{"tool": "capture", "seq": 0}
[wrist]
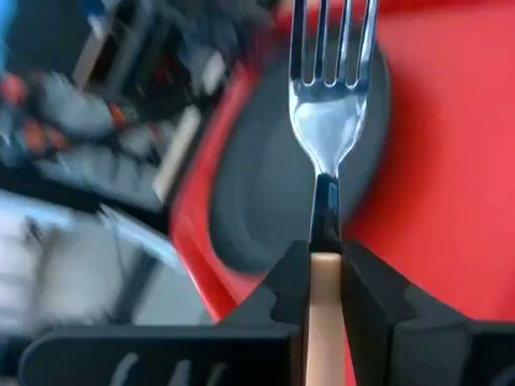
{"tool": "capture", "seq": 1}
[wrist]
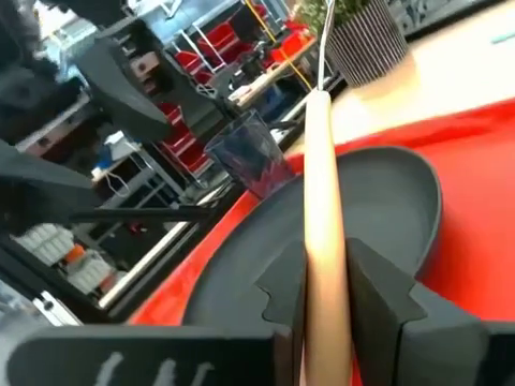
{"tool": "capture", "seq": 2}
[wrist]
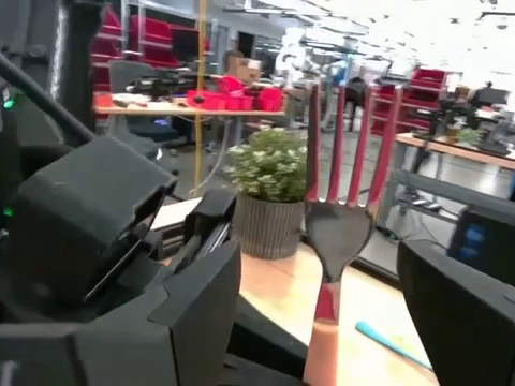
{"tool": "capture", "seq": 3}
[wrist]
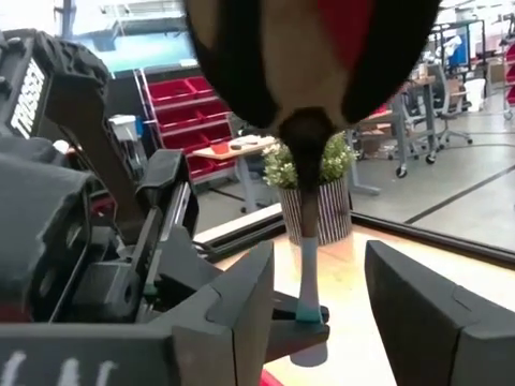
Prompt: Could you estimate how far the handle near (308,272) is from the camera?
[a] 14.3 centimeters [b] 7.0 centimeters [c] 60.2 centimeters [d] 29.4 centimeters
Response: a

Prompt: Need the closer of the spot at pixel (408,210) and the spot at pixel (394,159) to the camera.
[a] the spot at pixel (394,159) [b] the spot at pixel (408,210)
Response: b

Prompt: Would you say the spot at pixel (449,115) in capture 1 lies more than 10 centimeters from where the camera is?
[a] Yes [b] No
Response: a

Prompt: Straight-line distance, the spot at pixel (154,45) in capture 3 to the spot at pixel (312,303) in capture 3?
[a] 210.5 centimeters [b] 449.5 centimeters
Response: b

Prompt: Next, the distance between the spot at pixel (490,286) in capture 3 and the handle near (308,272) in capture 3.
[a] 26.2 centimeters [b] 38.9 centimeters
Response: b

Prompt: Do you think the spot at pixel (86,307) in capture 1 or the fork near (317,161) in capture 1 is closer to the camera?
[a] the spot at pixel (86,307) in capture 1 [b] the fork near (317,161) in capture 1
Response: b

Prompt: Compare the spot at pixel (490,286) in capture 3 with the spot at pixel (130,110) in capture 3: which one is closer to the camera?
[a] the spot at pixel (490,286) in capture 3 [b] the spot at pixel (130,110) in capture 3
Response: a

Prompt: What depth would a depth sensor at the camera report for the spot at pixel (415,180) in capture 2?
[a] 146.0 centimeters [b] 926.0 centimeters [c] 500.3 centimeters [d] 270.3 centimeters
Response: d

